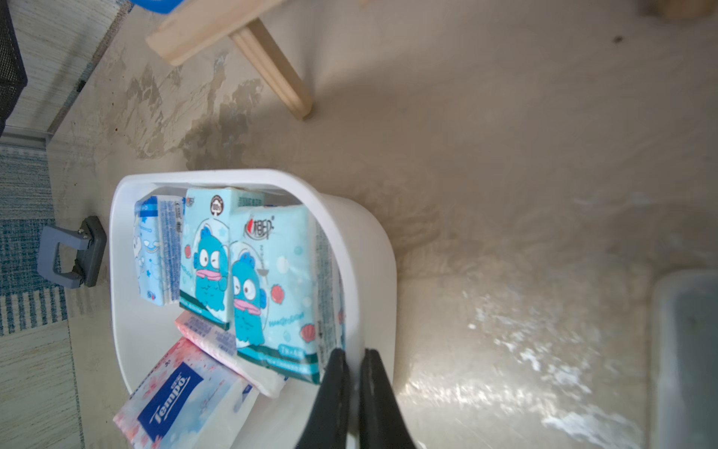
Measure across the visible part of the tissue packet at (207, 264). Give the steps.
Real size ≈ 7.9 cm
Endpoints: (195, 313), (227, 187)
Apparent size = sqrt((227 - 195)^2 + (313 - 187)^2) = 130 px
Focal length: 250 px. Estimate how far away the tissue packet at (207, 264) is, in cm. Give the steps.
Depth = focal length * real size / apparent size = 250 * 7.9 / 130 = 15.2 cm
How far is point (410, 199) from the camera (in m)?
0.15
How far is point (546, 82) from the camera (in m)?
0.12
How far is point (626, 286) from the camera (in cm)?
10.6
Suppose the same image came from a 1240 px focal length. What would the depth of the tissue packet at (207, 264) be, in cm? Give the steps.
Depth = focal length * real size / apparent size = 1240 * 7.9 / 130 = 75.4 cm
